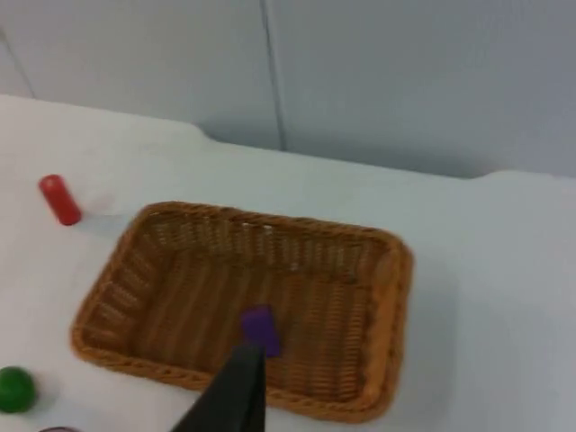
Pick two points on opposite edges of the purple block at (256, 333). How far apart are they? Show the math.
True span ≈ 3.1 cm
Edges: (244, 337), (275, 329)
Span in the image = √((275 − 244)² + (337 − 329)²) = 32 px
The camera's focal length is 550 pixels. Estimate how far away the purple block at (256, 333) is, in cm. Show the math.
Distance from the camera = focal length × true span ÷ span in the image = 550 × 3.1 ÷ 32 = 53.3 cm
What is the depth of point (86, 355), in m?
0.490
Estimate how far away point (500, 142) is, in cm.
65.2
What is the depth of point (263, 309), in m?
0.531
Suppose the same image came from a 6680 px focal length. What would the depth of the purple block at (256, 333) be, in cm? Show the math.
Distance from the camera = focal length × true span ÷ span in the image = 6680 × 3.1 ÷ 32 = 647.1 cm
